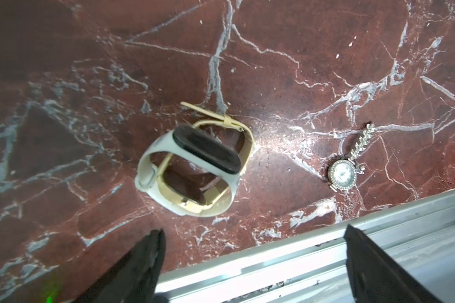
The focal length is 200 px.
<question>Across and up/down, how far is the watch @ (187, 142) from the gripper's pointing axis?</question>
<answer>left by 3.8 centimeters; up by 2.7 centimeters</answer>
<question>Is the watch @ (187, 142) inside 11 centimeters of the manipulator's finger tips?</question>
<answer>yes</answer>
